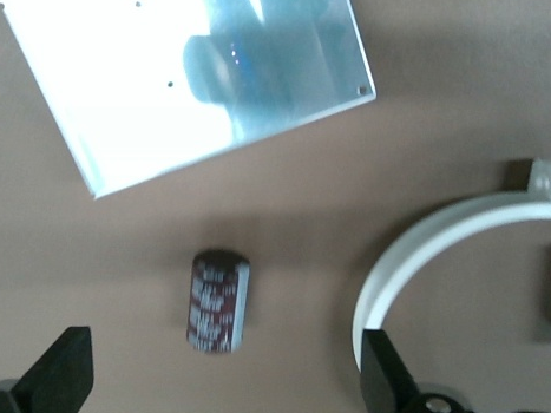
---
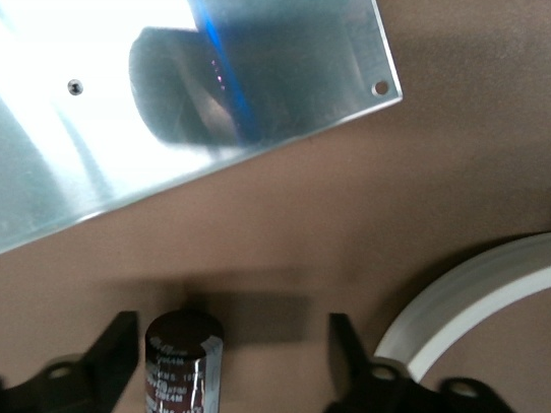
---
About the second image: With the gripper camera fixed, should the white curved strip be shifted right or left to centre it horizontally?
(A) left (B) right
(A) left

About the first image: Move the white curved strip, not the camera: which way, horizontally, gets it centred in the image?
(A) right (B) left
(B) left

